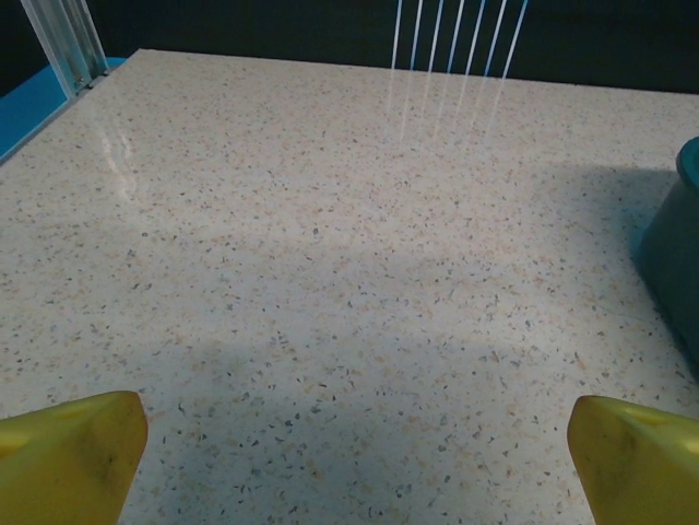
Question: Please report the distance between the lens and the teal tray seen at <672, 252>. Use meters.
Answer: 0.207 m

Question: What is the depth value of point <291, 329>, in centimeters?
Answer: 20.4 cm

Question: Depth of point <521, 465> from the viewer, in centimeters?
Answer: 16.5 cm

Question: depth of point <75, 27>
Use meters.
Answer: 0.407 m

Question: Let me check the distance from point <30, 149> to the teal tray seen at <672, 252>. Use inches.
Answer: 15.9 in

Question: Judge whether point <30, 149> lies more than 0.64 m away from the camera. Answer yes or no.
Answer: no

